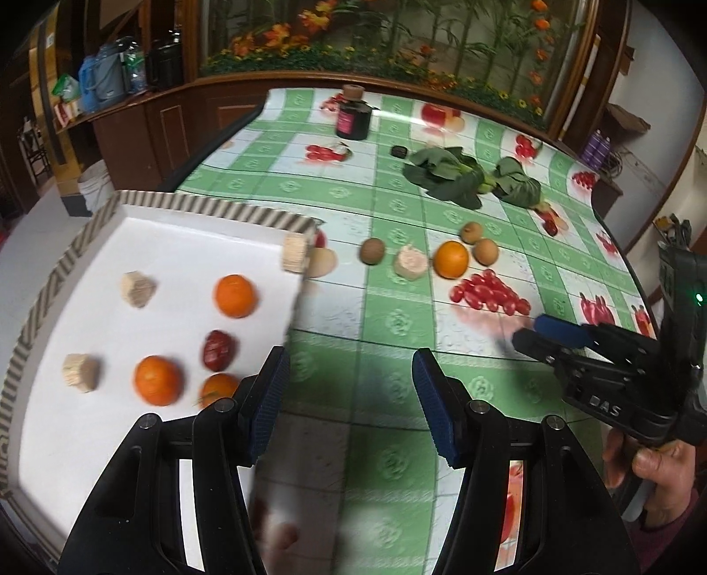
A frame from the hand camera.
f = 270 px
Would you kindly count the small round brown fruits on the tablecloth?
There are three small round brown fruits on the tablecloth.

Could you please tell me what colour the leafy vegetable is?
Dark green

Checking: how far is the dark red fruit near 217,350 from my camera right now? Tell me briefly.
About 15.3 centimeters from the camera.

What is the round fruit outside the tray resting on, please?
It is resting on a table covered with a checked, fruit-patterned tablecloth.

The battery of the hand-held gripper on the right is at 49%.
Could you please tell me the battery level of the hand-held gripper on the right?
49%

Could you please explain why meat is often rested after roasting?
Resting lets the juices settle back through the meat, so less is lost when it is carved.

Say how far the surface at 578,276 is from the dark red fruit near 217,350. Tell me briefly.
Around 42.8 centimeters, point to point.

